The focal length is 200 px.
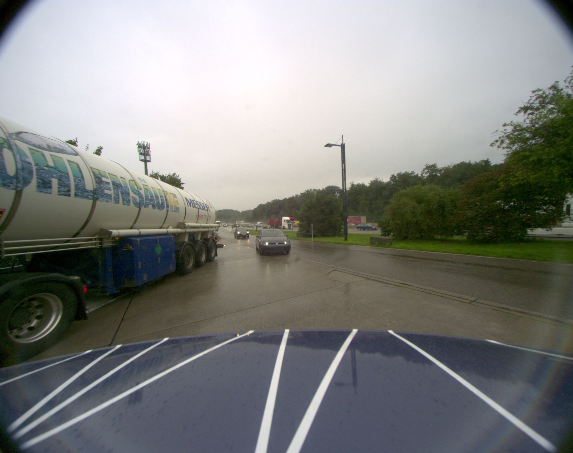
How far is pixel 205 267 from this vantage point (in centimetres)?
875

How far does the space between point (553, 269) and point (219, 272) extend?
11027 mm

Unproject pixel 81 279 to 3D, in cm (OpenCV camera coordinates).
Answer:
(-447, 111, 438)

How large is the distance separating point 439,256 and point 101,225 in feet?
39.0

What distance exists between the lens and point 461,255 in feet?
30.0

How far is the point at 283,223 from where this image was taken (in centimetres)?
6470

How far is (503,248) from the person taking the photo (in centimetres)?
1021

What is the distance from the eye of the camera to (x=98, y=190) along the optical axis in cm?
385

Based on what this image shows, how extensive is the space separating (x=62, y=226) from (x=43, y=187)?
66 centimetres

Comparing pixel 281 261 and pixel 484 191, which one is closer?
pixel 281 261

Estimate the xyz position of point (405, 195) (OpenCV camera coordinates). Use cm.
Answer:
(880, -248, 1498)

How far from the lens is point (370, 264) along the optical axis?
800 cm

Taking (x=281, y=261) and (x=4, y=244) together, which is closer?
(x=4, y=244)

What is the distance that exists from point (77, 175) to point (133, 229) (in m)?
1.65

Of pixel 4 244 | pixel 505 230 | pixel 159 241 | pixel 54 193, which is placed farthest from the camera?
pixel 505 230

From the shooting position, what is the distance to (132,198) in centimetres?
473

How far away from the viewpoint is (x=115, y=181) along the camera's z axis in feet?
14.4

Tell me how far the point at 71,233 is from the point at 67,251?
0.55m

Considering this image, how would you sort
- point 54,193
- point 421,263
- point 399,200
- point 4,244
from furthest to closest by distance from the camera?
point 399,200 → point 421,263 → point 54,193 → point 4,244

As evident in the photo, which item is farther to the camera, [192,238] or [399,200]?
[399,200]

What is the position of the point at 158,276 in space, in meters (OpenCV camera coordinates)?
(-3.47, 1.28, 5.41)

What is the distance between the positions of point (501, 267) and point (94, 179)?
1138cm

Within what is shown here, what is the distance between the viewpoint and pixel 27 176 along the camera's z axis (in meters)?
2.76
